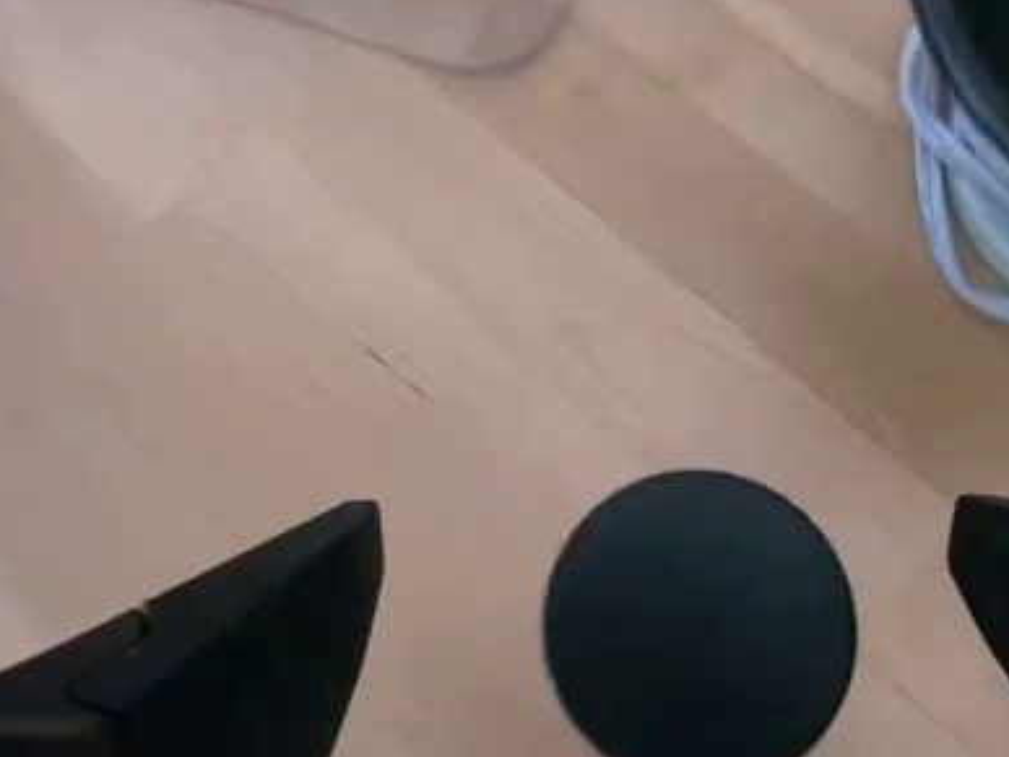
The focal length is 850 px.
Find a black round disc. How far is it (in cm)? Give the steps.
Location: (700, 604)
Edge pixels: (544, 630), (856, 630)
Size in pixels = 856 - 544 = 312 px
Real size ≈ 4.5 cm
Depth = focal length * real size / size in pixels = 850 * 4.5 / 312 = 12.3 cm
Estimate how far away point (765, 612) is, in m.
0.121
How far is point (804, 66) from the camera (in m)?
0.263
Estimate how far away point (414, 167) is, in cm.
26.2
